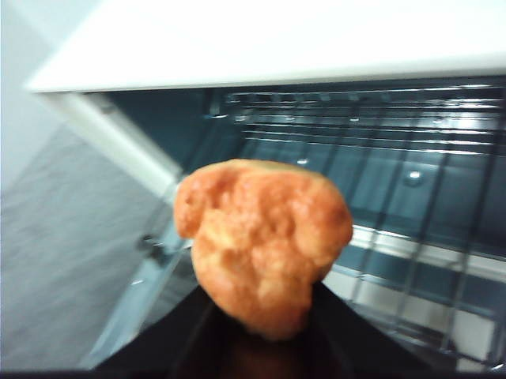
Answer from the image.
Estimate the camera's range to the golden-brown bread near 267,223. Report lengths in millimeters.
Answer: Roughly 86 mm.
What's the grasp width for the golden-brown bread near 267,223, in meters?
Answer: Best guess: 0.04 m.
